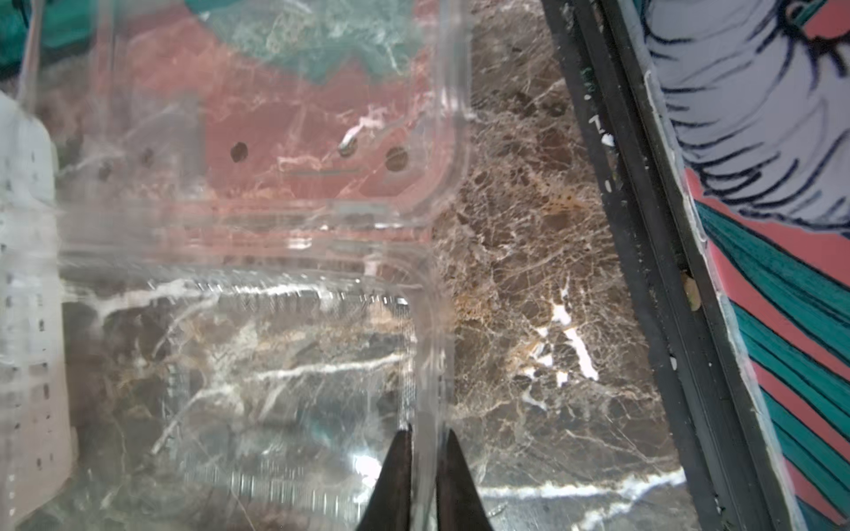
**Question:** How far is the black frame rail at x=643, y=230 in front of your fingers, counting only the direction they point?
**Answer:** The gripper's remaining advance to be level with the black frame rail at x=643, y=230 is 9.2 cm.

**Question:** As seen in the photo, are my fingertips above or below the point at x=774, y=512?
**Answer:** In the photo, the fingertips are above the point at x=774, y=512.

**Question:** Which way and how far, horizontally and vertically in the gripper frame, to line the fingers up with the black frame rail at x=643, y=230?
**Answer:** The sideways and vertical offset from the gripper's axis to the black frame rail at x=643, y=230 is 11.9 cm right and 3.5 cm up.

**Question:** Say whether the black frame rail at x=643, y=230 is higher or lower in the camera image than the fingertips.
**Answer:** The black frame rail at x=643, y=230 is higher in the camera image.

